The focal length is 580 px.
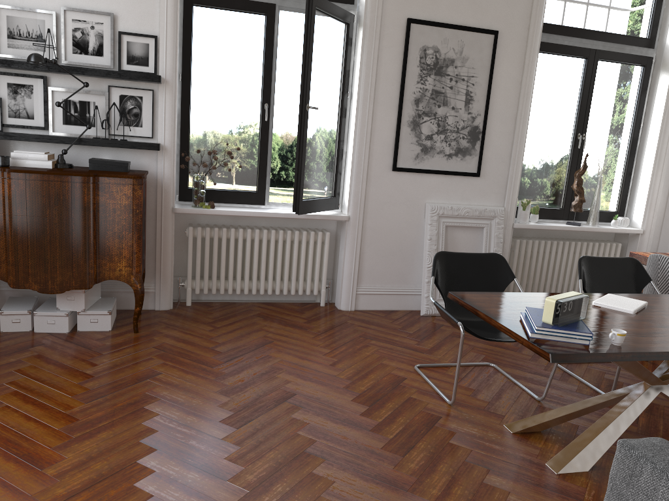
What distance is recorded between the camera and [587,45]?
5.83 meters

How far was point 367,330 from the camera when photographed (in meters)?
4.96

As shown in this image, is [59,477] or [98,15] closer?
[59,477]

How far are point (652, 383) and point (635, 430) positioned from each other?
42 cm

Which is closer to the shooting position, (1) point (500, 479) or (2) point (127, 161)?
(1) point (500, 479)

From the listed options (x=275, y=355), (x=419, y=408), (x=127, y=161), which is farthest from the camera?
(x=127, y=161)

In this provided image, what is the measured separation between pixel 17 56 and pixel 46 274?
1.69 m

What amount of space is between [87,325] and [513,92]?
167 inches

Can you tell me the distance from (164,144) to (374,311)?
7.93 feet

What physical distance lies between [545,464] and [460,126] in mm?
3305

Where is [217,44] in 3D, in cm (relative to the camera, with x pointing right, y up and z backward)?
(-100, 188, -497)

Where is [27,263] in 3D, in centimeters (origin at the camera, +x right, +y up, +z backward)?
(-216, 0, -407)

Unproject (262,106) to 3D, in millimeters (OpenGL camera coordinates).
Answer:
(-637, 1396, -5160)

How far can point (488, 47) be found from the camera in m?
5.28

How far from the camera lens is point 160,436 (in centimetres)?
299

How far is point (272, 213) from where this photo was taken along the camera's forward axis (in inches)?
201

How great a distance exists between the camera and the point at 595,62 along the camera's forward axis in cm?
587

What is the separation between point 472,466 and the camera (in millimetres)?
2950

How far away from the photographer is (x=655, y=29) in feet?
19.6

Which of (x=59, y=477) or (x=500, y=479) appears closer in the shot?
(x=59, y=477)

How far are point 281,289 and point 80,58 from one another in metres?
2.56

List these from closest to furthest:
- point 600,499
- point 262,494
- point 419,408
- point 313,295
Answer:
point 262,494 → point 600,499 → point 419,408 → point 313,295

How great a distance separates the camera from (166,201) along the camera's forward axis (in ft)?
15.9
